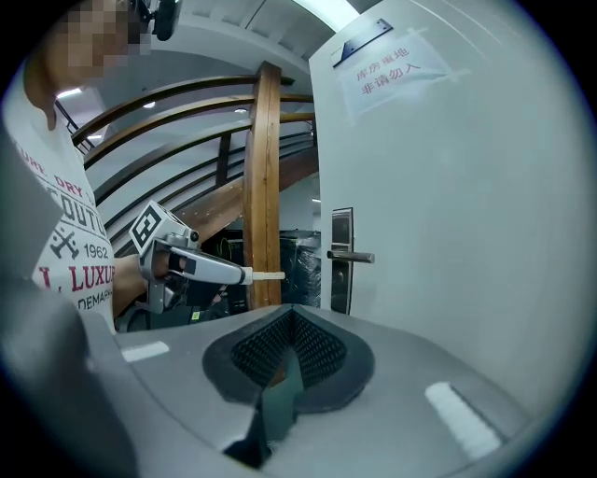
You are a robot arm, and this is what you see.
point (360, 192) compared to point (264, 205), nearer: point (360, 192)
point (205, 204) camera depth (mm): 655
point (250, 120) z distance from camera (mm): 681
depth at point (350, 274) (mm): 389
line length point (250, 120) to point (264, 205) (mm): 550
point (205, 204) → point (309, 169) length (mm): 847
nearest pick (point (309, 169), point (402, 308)): point (402, 308)
point (360, 192) / point (402, 308) distance (mm): 315
